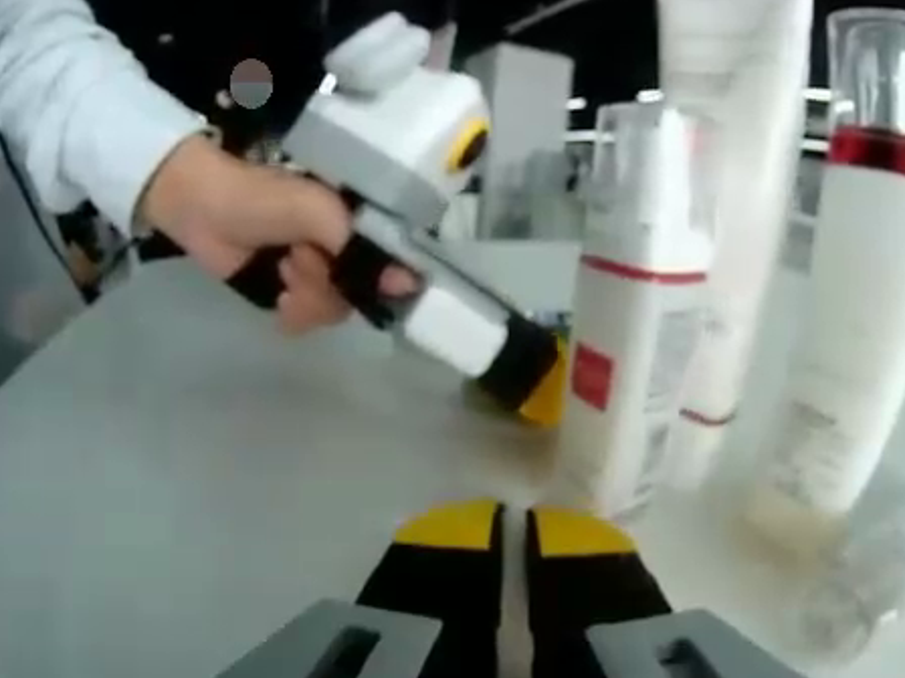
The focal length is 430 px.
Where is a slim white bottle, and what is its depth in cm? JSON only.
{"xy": [647, 247], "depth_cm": 9.5}
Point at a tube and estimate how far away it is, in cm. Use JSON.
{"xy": [738, 29], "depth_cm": 10.1}
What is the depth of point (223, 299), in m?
0.303
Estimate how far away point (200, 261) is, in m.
0.149
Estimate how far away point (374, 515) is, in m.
0.116
